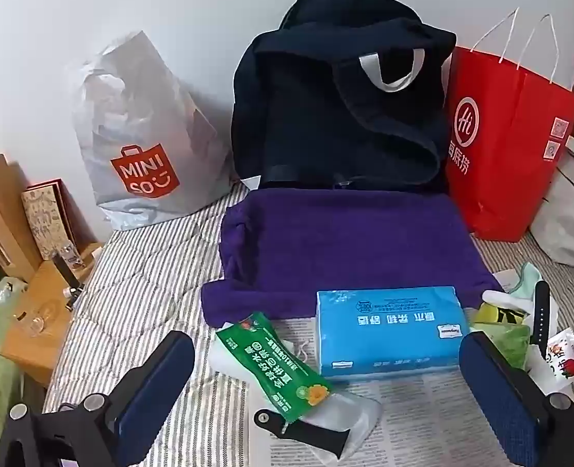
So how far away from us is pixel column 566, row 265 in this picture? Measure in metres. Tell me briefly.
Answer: The distance from the camera to pixel column 566, row 265 is 0.391 m.
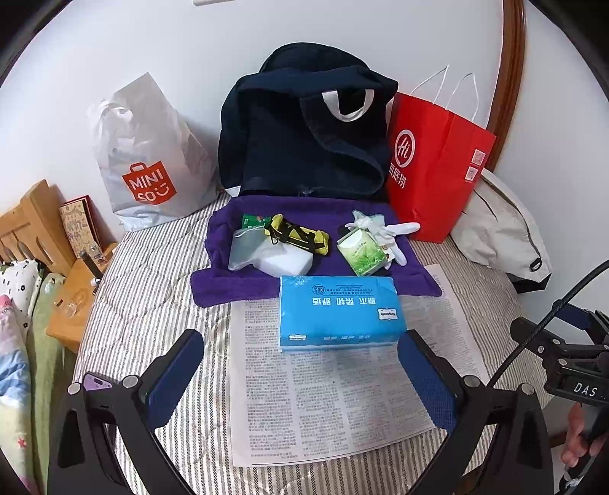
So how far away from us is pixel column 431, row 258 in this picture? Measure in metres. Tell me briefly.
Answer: The distance from the camera to pixel column 431, row 258 is 0.429 m.
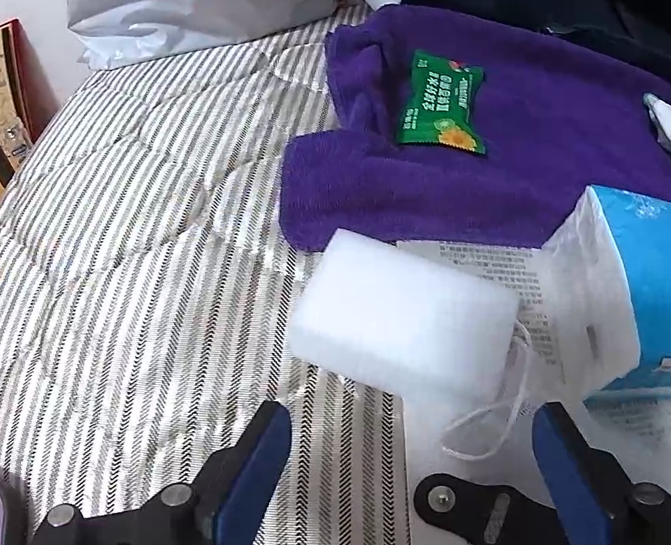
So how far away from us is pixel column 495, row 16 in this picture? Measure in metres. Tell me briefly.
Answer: The distance from the camera to pixel column 495, row 16 is 0.295 m.
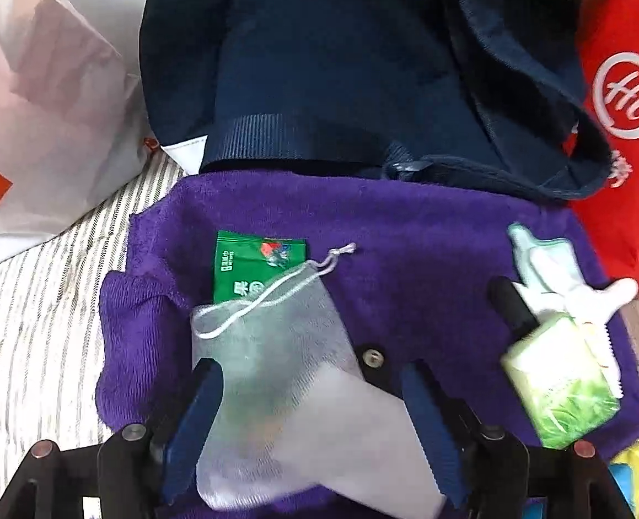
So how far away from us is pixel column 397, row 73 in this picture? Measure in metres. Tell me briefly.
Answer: The distance from the camera to pixel column 397, row 73 is 0.235 m.
